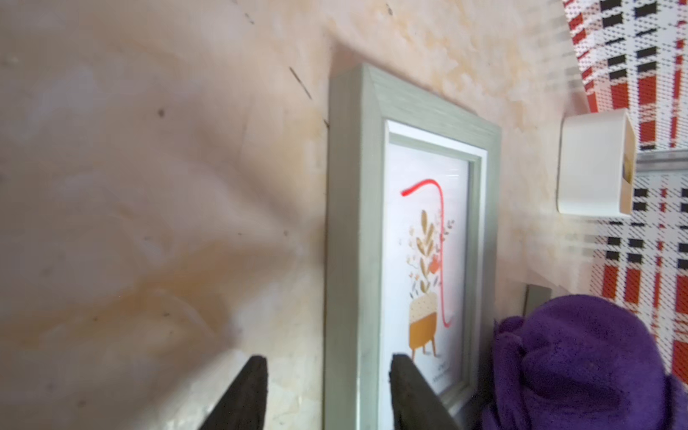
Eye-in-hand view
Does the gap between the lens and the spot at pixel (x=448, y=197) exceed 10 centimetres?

Yep

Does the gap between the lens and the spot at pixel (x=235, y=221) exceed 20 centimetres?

Nope

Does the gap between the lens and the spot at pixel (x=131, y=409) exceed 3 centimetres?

Yep

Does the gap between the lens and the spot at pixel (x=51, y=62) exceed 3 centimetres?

Yep

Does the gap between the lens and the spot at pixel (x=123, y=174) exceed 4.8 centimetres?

Yep

